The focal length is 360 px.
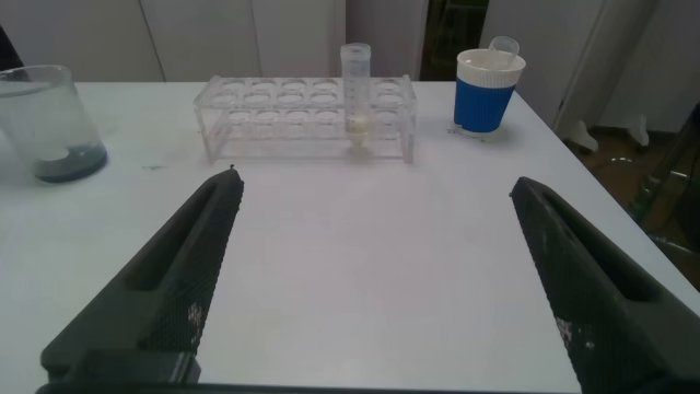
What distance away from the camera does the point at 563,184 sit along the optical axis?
0.379 metres

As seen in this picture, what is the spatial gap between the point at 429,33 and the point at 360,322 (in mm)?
2947

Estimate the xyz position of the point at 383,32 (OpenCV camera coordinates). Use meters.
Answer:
(0.119, -0.562, 1.177)

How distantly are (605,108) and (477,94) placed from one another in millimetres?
1825

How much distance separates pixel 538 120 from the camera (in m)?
0.489

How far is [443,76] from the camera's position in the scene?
98.78 inches

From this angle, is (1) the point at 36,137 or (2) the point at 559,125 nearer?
(1) the point at 36,137

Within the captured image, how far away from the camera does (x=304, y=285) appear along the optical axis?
0.280 meters

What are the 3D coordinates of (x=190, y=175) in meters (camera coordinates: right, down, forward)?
(-0.175, -0.029, 0.395)

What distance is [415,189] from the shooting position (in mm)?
371

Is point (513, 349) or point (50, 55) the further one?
point (50, 55)

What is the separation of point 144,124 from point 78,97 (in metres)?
0.122

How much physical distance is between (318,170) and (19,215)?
300 millimetres

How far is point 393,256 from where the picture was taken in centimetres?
30.2

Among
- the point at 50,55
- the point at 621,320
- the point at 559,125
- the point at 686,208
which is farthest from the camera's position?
the point at 559,125

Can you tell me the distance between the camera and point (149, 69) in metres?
1.366

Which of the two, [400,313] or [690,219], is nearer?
[400,313]

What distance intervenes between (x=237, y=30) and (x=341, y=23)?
1.509 feet

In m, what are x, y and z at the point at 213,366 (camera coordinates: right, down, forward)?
(-0.088, 0.108, 0.231)

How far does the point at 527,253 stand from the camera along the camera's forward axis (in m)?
0.303

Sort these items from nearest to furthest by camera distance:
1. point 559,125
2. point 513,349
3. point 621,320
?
point 621,320, point 513,349, point 559,125

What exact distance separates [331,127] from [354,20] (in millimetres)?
933

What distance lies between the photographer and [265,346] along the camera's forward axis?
241 millimetres
